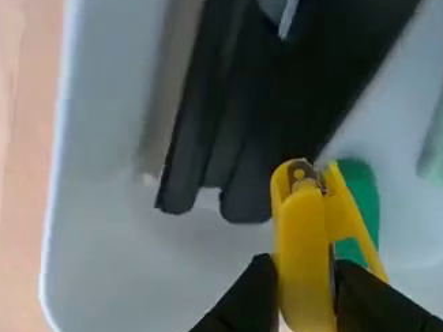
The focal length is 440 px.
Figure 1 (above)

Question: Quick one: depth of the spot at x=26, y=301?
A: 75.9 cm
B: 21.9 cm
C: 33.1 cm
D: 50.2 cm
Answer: B: 21.9 cm

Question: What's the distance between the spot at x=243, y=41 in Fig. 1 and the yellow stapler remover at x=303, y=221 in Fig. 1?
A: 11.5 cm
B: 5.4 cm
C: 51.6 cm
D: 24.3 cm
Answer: B: 5.4 cm

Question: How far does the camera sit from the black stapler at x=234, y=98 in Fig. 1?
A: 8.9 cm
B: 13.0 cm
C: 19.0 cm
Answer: B: 13.0 cm

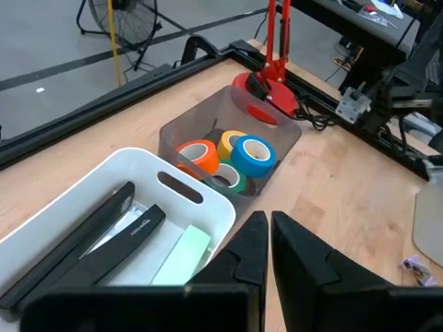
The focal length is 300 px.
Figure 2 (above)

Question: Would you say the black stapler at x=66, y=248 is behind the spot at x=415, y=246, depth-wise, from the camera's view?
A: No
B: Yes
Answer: A: No

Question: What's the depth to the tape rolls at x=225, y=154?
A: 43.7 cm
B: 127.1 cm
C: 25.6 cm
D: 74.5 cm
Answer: A: 43.7 cm

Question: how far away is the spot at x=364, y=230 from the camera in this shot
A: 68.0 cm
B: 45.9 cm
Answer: B: 45.9 cm

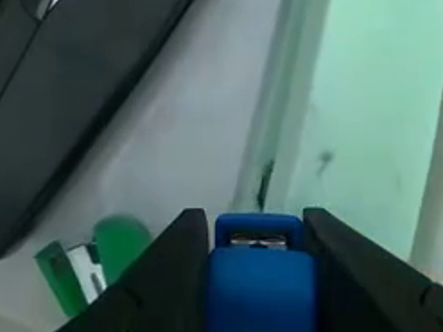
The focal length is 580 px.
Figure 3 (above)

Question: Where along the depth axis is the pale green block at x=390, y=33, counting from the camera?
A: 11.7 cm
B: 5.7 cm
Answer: A: 11.7 cm

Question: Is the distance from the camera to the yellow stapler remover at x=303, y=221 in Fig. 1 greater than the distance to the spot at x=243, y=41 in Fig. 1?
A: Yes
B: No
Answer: B: No

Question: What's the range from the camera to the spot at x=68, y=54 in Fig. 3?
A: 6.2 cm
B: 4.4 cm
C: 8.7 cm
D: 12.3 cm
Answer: D: 12.3 cm

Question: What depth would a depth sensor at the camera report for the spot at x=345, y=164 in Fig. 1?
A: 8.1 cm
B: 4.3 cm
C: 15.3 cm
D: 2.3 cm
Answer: C: 15.3 cm

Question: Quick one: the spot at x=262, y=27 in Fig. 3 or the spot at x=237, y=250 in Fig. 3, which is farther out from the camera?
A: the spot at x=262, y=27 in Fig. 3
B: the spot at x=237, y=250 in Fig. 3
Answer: A: the spot at x=262, y=27 in Fig. 3

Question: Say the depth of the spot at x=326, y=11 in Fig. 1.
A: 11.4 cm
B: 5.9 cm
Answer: A: 11.4 cm

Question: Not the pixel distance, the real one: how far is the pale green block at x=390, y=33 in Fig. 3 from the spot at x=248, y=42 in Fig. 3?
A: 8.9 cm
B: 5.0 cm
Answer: B: 5.0 cm

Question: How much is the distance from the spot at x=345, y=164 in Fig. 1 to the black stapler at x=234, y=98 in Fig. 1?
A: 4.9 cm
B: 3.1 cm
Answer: A: 4.9 cm

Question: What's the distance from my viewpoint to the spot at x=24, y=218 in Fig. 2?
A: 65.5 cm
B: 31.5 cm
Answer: B: 31.5 cm

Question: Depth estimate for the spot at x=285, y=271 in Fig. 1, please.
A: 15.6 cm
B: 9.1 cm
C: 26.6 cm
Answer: B: 9.1 cm

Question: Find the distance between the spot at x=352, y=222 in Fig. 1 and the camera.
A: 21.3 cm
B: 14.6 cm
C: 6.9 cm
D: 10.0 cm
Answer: D: 10.0 cm

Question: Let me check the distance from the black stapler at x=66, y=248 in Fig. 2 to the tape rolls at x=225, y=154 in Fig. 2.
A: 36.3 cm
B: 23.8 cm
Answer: B: 23.8 cm

